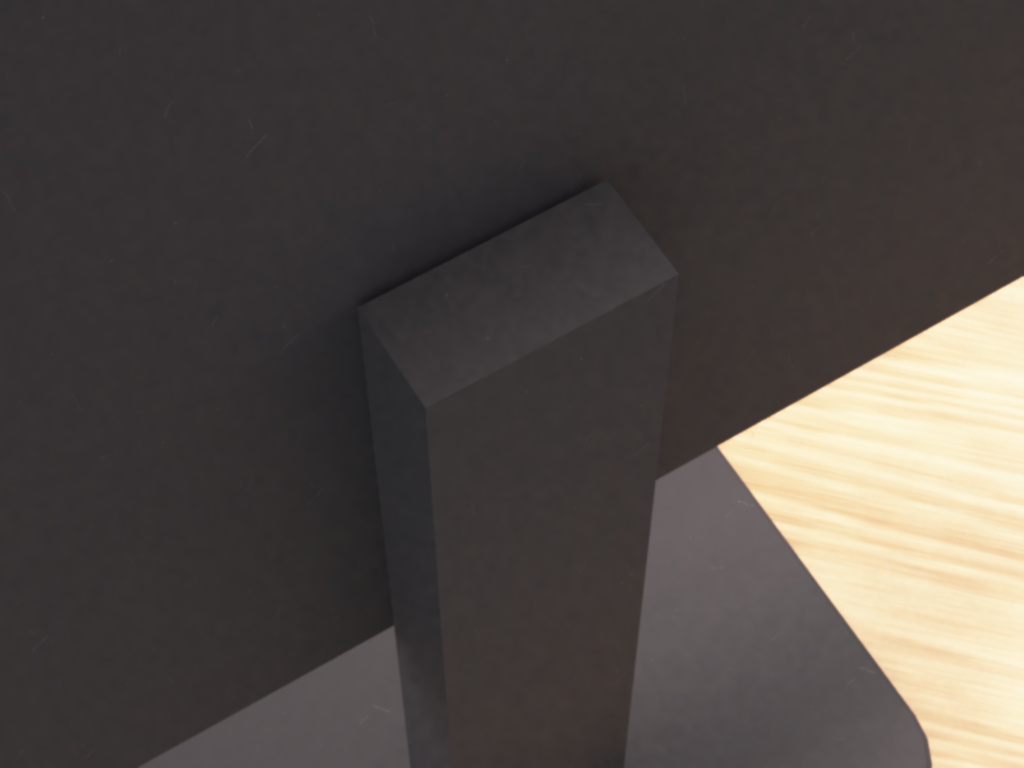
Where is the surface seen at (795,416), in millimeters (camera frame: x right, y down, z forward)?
(89, 10, 748)

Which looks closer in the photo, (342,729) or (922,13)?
(922,13)

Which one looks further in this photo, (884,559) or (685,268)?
(884,559)

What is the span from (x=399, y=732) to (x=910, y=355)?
0.680 feet

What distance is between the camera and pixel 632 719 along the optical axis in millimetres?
688

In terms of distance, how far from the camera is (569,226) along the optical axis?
1.475 feet

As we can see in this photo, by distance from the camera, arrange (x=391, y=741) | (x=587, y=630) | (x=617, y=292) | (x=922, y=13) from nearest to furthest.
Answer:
(x=617, y=292) < (x=922, y=13) < (x=587, y=630) < (x=391, y=741)

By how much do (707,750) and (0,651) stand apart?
0.268 m

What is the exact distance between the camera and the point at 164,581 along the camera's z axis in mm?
489

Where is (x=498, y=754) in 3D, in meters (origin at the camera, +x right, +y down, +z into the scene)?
(-0.003, 0.095, 0.607)

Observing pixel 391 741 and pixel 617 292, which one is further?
pixel 391 741

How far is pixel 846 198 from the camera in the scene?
524 mm

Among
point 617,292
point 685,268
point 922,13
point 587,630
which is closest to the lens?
point 617,292

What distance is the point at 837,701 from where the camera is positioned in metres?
0.690

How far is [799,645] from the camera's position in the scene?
27.52 inches

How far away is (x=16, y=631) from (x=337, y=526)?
7.6cm

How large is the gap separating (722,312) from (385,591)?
103mm

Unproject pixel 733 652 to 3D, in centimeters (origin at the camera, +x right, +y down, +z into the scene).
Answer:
(6.5, 7.9, 69.8)

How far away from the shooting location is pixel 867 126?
0.502m

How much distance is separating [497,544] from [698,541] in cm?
22.6

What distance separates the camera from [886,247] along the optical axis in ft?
1.830

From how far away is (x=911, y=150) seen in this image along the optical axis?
20.61 inches

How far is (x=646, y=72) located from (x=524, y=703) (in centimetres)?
20.5
